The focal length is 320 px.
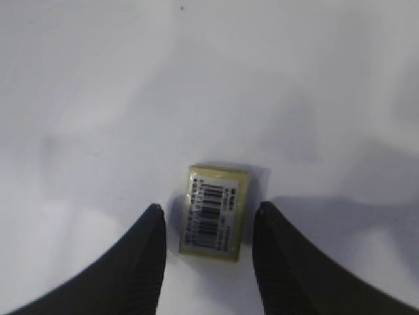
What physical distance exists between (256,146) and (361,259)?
2.20 inches

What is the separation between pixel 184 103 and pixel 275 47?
4.0 centimetres

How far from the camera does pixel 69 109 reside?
0.13 metres

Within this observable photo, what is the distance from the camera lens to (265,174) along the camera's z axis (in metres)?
0.12

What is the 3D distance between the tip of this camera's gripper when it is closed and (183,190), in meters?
0.01

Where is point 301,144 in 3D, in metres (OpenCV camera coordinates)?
(0.034, 0.000, 0.119)

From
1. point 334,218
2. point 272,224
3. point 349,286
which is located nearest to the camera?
point 349,286

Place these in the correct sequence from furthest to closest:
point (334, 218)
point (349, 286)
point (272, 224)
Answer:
point (334, 218), point (272, 224), point (349, 286)

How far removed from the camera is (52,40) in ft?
0.42

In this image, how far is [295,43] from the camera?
0.12m

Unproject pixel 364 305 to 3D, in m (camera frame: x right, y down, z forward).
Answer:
(0.029, 0.030, 0.060)

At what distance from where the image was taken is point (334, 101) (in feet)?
0.38

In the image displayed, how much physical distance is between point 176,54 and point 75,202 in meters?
0.07

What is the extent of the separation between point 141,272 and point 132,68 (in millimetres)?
76

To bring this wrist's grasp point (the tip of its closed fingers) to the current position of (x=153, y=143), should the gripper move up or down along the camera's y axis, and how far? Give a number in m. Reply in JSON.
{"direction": "up", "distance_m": 0.026}

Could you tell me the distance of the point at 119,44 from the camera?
12.6 cm

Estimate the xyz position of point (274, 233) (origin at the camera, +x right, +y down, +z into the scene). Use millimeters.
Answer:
(18, 25, 92)

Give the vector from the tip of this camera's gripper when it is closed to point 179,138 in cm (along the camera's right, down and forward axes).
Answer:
(-1.1, -2.8, 0.3)

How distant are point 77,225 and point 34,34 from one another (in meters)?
0.08

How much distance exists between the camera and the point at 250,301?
0.405 feet

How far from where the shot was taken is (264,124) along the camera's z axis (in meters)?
0.12

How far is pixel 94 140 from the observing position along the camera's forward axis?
0.13 m

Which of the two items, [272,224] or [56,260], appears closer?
[272,224]

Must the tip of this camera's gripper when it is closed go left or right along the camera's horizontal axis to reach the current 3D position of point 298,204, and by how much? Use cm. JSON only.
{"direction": "right", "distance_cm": 3.4}

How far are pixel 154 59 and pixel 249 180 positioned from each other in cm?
5.9

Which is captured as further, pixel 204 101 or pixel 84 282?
pixel 204 101

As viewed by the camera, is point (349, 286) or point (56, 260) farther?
point (56, 260)
